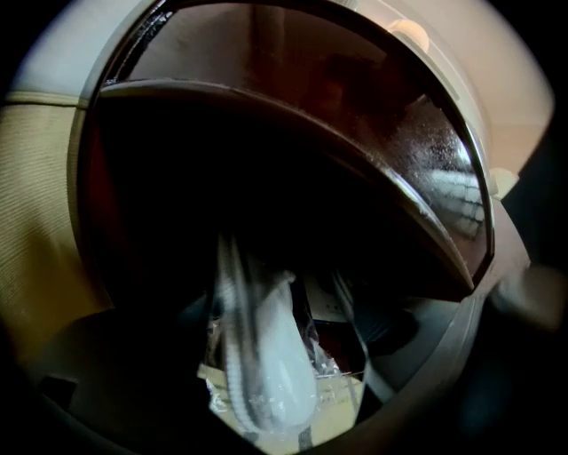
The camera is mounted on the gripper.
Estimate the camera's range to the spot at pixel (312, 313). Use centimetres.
20.0

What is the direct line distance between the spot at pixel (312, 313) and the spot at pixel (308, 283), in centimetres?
7.2

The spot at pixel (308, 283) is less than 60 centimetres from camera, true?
yes

